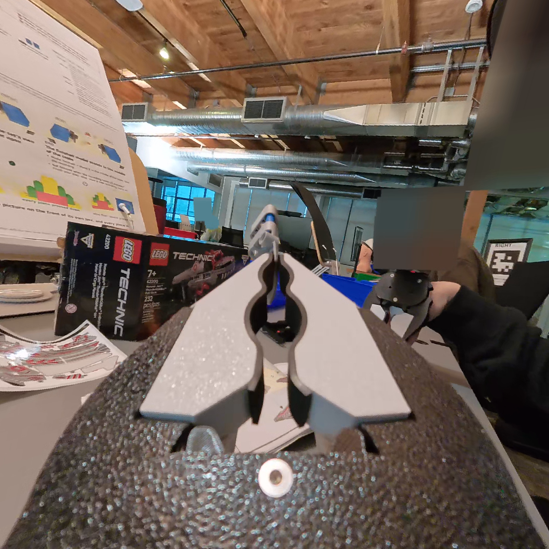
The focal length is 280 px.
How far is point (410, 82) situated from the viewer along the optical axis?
12.638 ft

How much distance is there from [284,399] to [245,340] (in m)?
0.20

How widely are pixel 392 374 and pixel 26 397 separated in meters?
0.28

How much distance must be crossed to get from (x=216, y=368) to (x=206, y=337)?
0.50 inches

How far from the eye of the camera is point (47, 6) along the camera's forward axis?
134.21 inches

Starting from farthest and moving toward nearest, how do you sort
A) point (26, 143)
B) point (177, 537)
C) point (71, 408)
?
1. point (26, 143)
2. point (71, 408)
3. point (177, 537)

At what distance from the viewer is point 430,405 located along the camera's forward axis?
65 mm

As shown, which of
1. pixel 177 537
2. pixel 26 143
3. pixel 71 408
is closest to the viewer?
pixel 177 537

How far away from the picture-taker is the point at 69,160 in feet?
1.43

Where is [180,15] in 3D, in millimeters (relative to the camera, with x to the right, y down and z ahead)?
(-1105, -3052, 3487)

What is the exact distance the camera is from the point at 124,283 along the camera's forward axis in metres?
0.35

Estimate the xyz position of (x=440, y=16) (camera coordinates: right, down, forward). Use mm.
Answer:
(1684, -2591, 2934)

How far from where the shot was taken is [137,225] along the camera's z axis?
1.664 ft

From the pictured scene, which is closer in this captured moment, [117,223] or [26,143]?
[26,143]

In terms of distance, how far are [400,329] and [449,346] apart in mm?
687

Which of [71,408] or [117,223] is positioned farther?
[117,223]

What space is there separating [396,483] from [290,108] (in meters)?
4.61

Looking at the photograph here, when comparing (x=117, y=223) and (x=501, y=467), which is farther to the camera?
(x=117, y=223)

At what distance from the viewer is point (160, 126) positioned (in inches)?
194.69

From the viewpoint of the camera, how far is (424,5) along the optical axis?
9.369 ft

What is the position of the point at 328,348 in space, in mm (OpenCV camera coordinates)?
(16, 22, 80)

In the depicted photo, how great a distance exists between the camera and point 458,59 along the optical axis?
3395 mm

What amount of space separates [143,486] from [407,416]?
0.182 feet
